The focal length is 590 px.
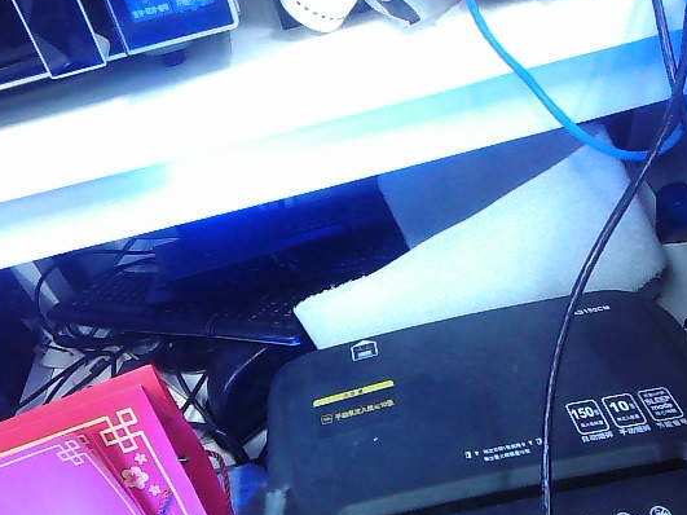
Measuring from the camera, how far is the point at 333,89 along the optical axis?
38.7 cm

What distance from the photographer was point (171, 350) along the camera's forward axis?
773mm

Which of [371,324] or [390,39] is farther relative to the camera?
[371,324]

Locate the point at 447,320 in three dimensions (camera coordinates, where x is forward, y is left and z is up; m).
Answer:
(0.517, -0.091, -0.055)

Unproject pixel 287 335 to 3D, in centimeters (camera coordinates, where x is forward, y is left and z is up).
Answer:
(65.1, 6.2, -8.7)

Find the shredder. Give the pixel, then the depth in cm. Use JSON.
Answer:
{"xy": [490, 465], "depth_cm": 39.7}

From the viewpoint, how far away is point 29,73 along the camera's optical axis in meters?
0.416

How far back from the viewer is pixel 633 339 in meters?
0.454

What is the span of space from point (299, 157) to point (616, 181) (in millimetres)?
257

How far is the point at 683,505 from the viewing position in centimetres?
35.4

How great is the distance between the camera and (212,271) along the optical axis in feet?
2.478

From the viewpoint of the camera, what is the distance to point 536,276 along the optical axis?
1.717ft

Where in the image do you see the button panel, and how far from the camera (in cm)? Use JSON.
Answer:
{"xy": [158, 0], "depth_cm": 40.2}

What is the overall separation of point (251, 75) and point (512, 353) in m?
0.287

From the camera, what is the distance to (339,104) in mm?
394

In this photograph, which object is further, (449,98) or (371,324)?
(371,324)

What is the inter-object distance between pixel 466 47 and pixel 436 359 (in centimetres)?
23.8

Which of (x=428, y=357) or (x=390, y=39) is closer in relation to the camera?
(x=390, y=39)

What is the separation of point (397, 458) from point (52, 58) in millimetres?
374
